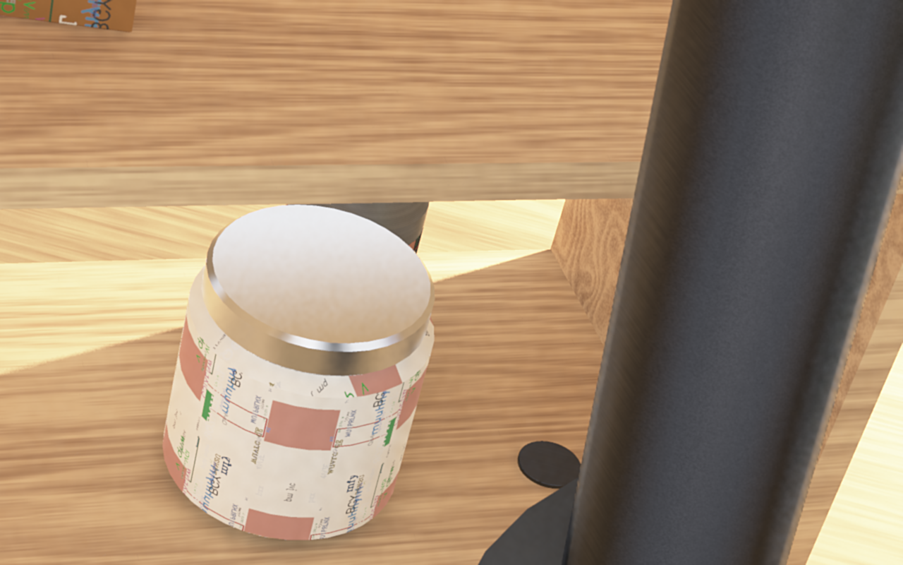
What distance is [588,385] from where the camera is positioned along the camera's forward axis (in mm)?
919

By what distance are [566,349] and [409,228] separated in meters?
0.118

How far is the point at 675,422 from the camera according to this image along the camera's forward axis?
54.7 centimetres

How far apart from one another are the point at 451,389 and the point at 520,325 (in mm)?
59

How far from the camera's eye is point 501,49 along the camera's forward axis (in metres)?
0.699

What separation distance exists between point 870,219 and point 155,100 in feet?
0.735

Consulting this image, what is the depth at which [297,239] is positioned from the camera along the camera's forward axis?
0.795 metres

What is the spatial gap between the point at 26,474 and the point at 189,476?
0.198 ft

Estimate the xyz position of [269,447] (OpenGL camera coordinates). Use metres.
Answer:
(-0.064, -0.058, -0.775)

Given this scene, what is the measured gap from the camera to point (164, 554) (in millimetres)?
791

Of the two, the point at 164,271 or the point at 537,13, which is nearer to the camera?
the point at 537,13

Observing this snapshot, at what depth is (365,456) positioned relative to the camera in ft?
2.586

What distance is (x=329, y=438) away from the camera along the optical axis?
0.774 metres

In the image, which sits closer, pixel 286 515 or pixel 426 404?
pixel 286 515

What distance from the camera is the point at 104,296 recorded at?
2.945 feet

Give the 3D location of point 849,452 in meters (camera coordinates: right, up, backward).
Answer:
(0.141, -0.060, -0.785)

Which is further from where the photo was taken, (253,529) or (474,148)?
(253,529)

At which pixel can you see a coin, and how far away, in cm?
(548, 464), 87.2 cm
